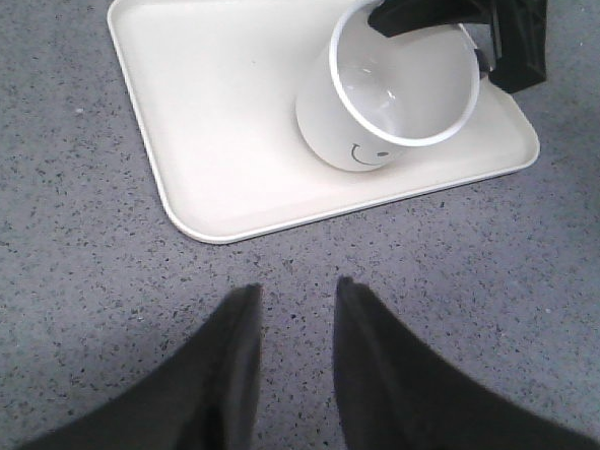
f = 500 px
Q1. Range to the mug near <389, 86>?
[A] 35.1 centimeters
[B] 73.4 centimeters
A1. [A] 35.1 centimeters

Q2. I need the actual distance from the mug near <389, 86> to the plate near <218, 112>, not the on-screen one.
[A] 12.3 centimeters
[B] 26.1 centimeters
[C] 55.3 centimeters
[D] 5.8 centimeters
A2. [A] 12.3 centimeters

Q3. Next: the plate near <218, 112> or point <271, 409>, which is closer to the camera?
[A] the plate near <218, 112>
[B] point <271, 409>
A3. [B] point <271, 409>

